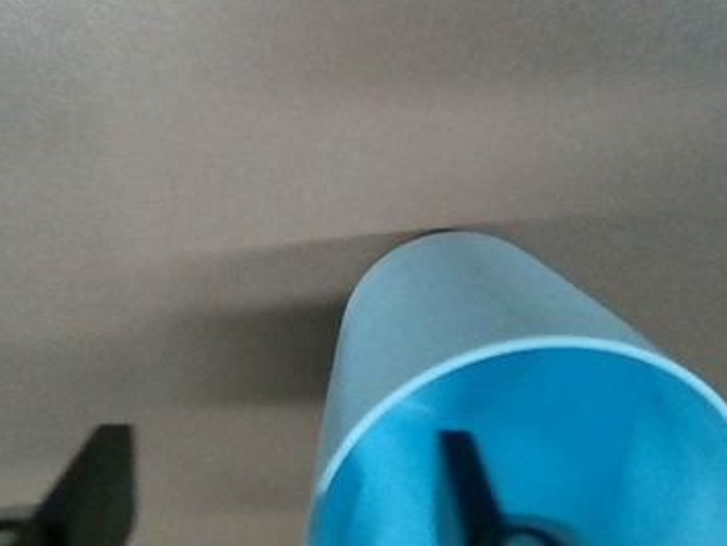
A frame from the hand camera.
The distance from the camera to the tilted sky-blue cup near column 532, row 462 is 19.9 centimetres.
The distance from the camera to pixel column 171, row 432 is 22.1 centimetres.
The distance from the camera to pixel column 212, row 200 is 19.8 centimetres.
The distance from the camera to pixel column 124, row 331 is 21.0 centimetres.
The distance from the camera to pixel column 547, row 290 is 16.1 centimetres.
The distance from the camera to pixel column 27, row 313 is 20.6 centimetres.
